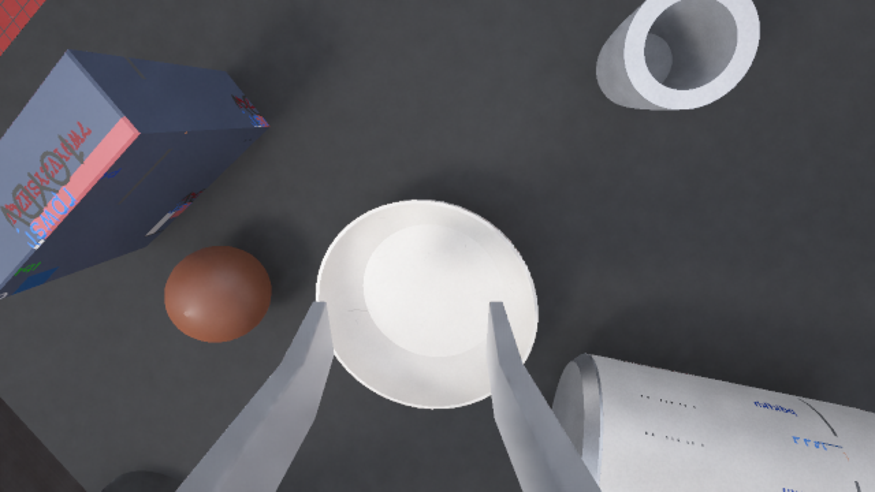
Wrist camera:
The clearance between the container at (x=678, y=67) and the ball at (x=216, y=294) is 157 millimeters.
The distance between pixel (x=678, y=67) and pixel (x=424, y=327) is 141 millimeters.
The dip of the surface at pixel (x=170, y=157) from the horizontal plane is 90°.
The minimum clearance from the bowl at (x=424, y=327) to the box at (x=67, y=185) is 56 millimeters.
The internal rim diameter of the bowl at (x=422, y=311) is 89 millimeters.
